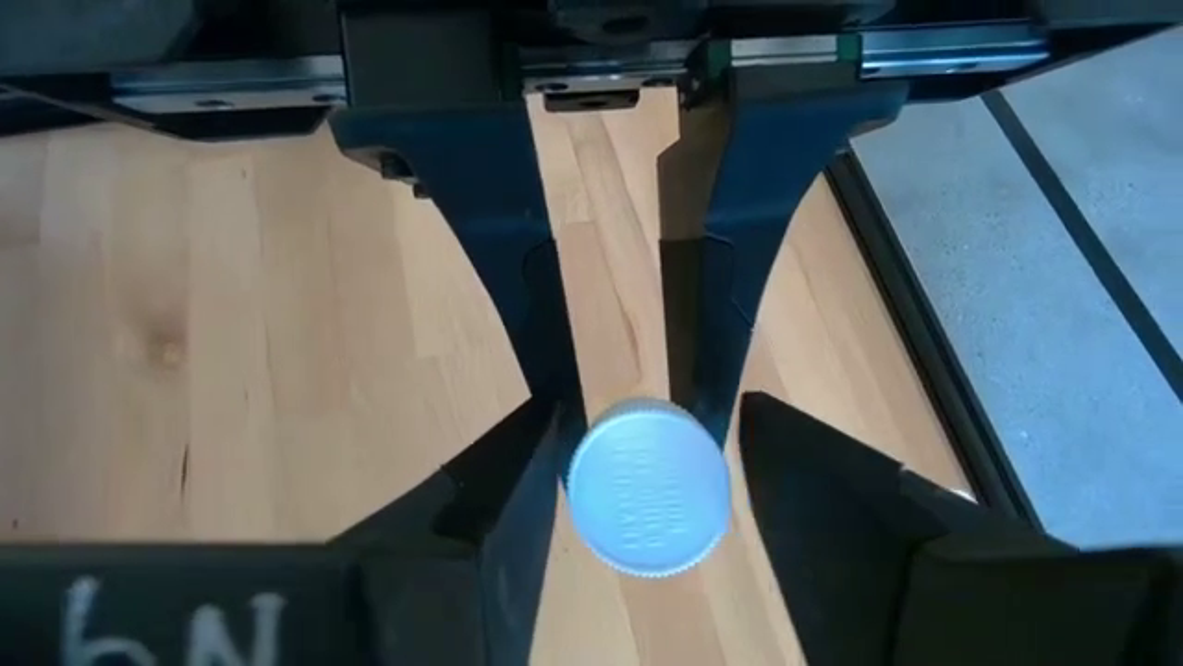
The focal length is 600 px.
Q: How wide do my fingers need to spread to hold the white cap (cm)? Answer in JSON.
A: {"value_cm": 2.6}
